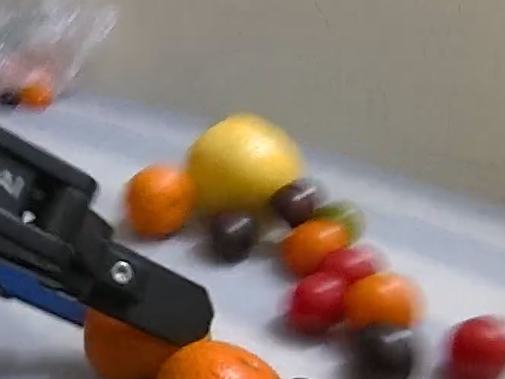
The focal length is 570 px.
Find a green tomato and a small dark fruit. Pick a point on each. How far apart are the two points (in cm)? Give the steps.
Green tomato: pixel (343, 213), depth ≈ 30.1 cm
Small dark fruit: pixel (232, 230), depth ≈ 28.2 cm
Difference across the image ≈ 6.1 cm
Depth difference = 30.1 − 28.2 = 1.9 cm
Straight-line distance = √(difference across the image² + depth difference²) = √(6.1² + 1.9²) = 6.4 cm
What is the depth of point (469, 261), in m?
0.318
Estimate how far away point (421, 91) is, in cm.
45.9
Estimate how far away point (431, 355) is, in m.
0.229
